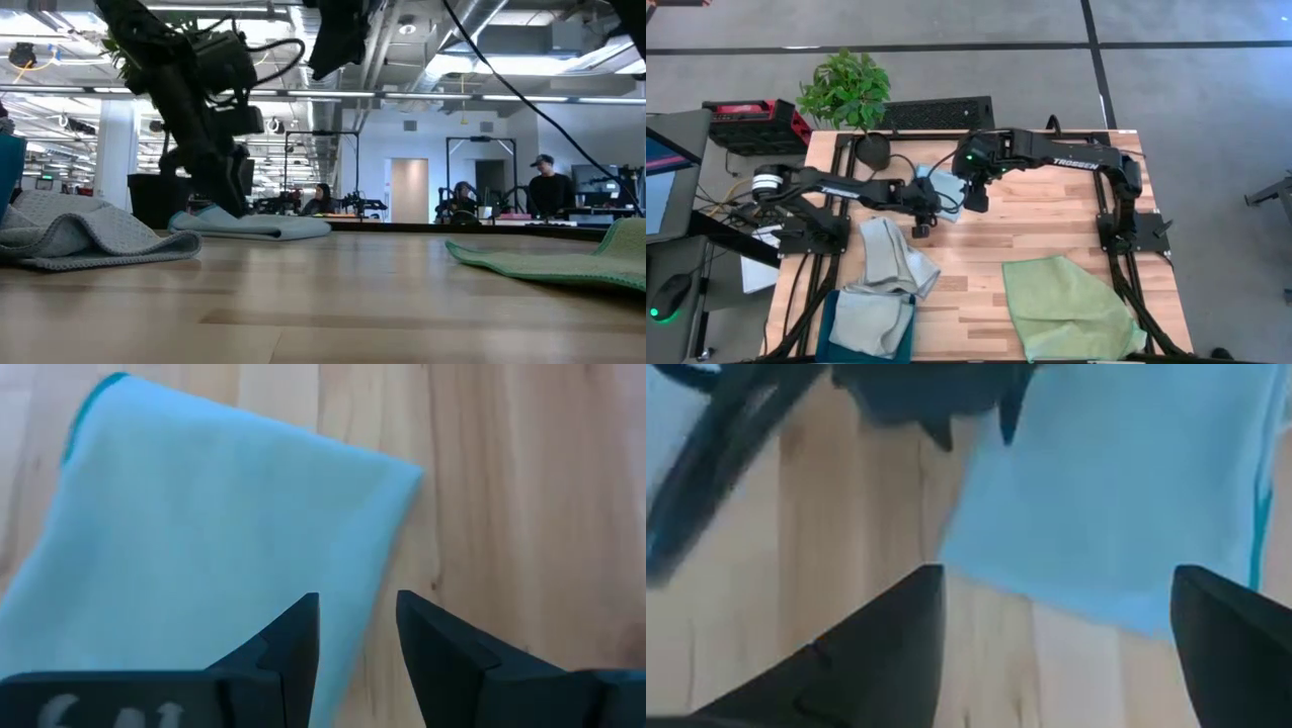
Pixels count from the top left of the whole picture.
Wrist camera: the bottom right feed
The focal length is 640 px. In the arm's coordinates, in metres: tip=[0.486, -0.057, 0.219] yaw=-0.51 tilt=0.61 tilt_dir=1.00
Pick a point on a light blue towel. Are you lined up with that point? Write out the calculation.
Light blue towel: pixel (1144, 457)
Spot straight below the gripper: (999, 623)
Gap right in the picture ≈ 0.080 m
Gap up in the picture ≈ 0.089 m
Picture right, in the arm's axes = (cos(yaw), sin(yaw)) = (cos(-0.51), sin(-0.51)) = (0.873, -0.488)
Picture up, in the arm's axes = (-sin(yaw), cos(yaw)) = (0.488, 0.873)
Move = gap right × picture right + gap up × picture up = 0.080 × (0.873, -0.488) + 0.089 × (0.488, 0.873) = (0.113, 0.039) m
Target = tip + move = (0.486, -0.057) + (0.113, 0.039) = (0.599, -0.018) m
Distance to move = √(0.113² + 0.039²) = 0.120 m
Lined up (within 0.02 m)? 0.120 ≥ 0.02, so no
